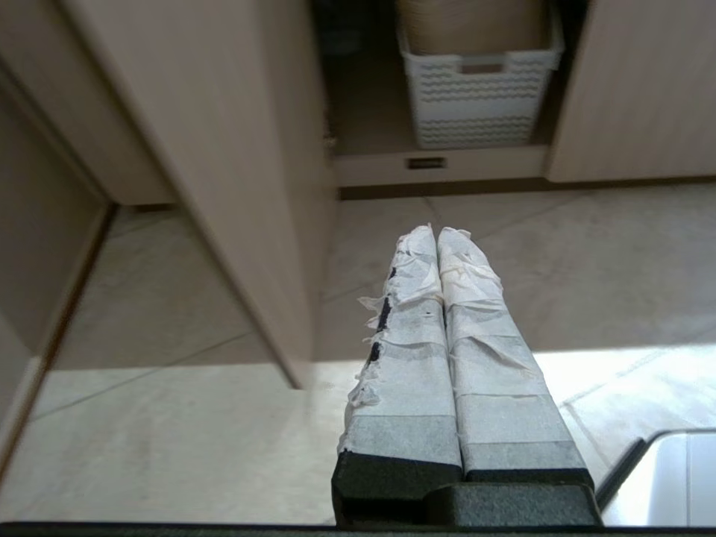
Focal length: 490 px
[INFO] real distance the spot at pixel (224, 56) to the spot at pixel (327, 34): 0.814m
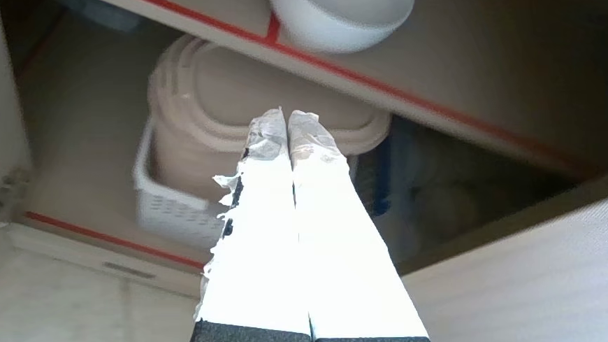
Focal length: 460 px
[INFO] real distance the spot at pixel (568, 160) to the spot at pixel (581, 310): 0.134m
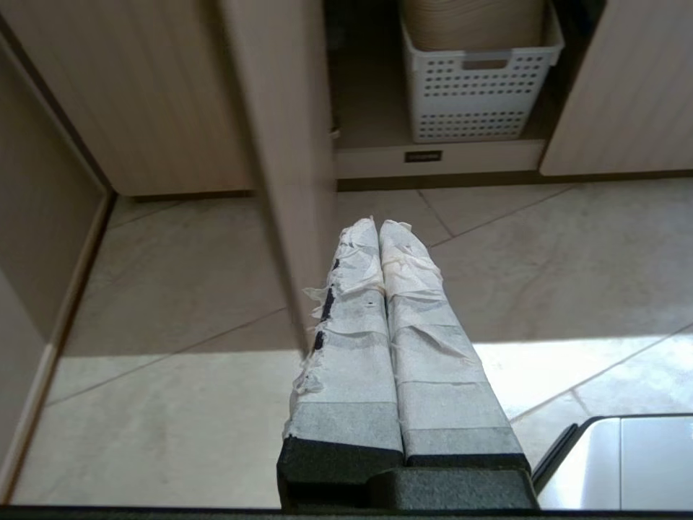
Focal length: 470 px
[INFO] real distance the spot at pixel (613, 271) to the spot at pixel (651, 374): 0.195m
